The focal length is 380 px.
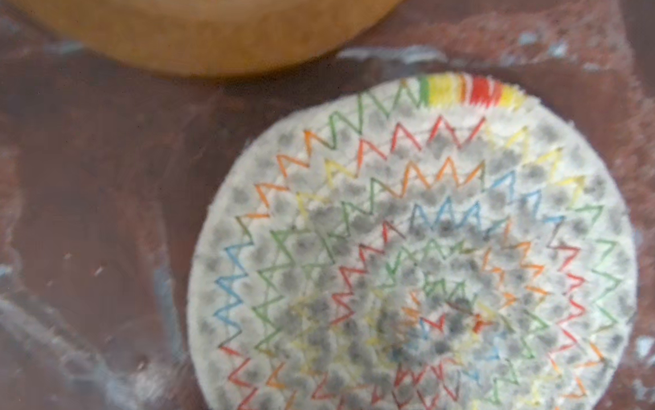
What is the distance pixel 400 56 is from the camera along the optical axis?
86 mm

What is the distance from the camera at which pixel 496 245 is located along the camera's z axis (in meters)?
0.089

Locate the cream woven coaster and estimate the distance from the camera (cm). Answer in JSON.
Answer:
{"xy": [416, 279], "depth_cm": 8.8}

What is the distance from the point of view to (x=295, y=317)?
0.086m

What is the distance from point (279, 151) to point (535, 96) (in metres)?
0.061

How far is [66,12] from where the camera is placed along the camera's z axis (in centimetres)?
6.6

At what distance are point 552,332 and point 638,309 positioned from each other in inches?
1.24

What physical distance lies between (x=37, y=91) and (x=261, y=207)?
5.1cm

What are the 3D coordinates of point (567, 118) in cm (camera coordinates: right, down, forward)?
(5.7, -1.9, 9.3)

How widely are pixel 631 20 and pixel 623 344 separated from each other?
72 mm

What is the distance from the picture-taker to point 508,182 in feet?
0.282

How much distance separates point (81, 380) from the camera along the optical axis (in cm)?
8.8

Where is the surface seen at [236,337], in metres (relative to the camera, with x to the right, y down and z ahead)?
(-0.020, 0.028, 0.085)

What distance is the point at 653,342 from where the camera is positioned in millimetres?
108

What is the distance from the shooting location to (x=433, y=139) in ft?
0.270

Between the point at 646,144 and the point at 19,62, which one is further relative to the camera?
the point at 646,144
